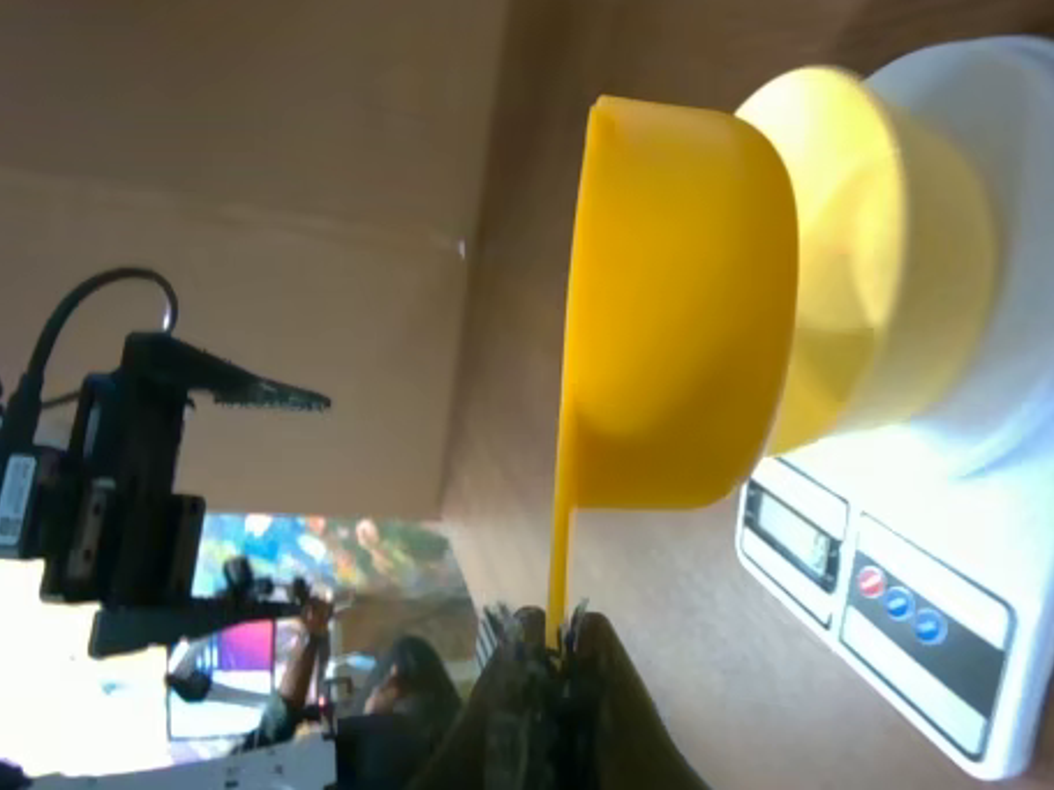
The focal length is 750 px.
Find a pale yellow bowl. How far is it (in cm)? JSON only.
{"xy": [897, 243], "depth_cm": 18.1}
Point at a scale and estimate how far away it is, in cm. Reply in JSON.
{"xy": [925, 523], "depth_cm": 24.5}
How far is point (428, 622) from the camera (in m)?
2.483
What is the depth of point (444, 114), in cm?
95.0
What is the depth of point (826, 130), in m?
0.244
